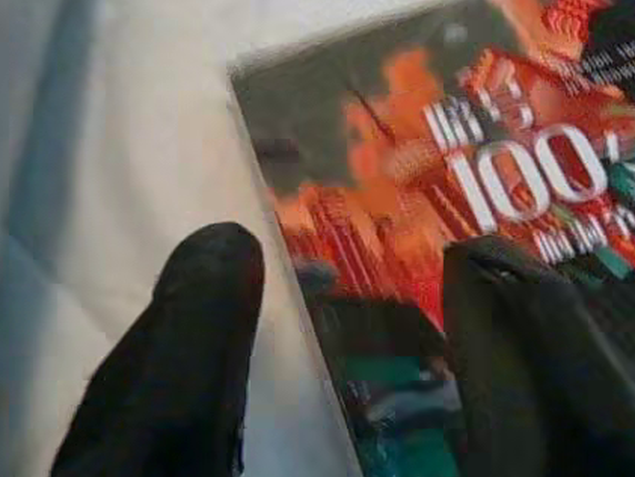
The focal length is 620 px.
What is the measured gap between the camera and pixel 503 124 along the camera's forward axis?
0.19 metres

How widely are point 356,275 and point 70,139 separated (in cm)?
11.8

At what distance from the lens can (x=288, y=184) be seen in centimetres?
19.2

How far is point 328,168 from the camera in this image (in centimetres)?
19.3

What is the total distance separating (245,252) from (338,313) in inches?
3.46

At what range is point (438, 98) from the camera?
19.8cm

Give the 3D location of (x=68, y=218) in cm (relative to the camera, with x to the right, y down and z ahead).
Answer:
(-8.6, -0.7, 20.8)

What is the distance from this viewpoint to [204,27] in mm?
235

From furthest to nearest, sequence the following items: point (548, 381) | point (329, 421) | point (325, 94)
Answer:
point (325, 94) > point (329, 421) > point (548, 381)

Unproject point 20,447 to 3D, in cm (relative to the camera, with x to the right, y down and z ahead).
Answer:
(-8.8, 6.2, 18.0)

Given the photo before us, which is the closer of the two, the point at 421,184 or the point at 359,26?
the point at 421,184

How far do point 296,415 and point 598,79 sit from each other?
14.1 cm

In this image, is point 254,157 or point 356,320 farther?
point 254,157

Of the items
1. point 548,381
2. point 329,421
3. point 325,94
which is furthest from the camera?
point 325,94

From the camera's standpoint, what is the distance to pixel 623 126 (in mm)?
191

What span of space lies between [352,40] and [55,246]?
123 millimetres

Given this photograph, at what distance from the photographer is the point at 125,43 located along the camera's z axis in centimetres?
23.5

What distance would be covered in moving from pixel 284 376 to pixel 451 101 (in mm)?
101

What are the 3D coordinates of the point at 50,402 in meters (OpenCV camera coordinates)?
(-0.081, 0.050, 0.185)

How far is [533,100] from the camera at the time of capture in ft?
0.64

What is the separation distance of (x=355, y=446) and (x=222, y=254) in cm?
9.6

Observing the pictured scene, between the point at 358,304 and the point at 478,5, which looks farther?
the point at 478,5

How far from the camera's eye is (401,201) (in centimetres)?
18.8
